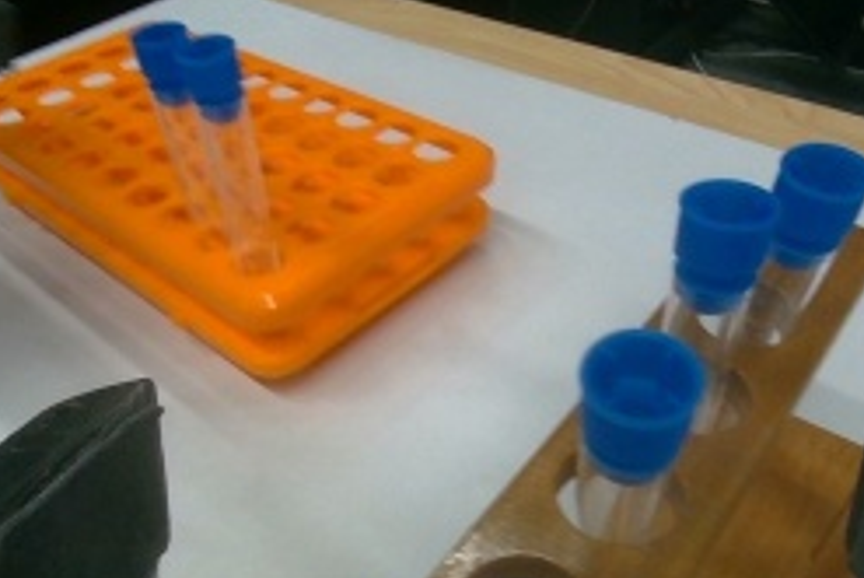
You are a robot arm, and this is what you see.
If a scanner read this picture from top to bottom, which of the blue-capped tube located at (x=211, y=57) or the blue cap located at (x=645, y=366) would get scanned first?
the blue-capped tube
To make the blue-capped tube's bounding box enclose the blue cap located at (x=645, y=366) as well, do you extend it on the right or left side?
right
In a camera coordinate system whose z axis points into the scene, would the blue-capped tube sit at a higher z than the blue cap located at (x=645, y=366)?
yes
If you subtract the horizontal image position of the blue-capped tube from that of the blue cap located at (x=645, y=366), measured from the left edge, is the result positive?
yes
If a cord tied at the lens exactly reached the blue cap located at (x=645, y=366), would it be too short for the blue-capped tube?
yes
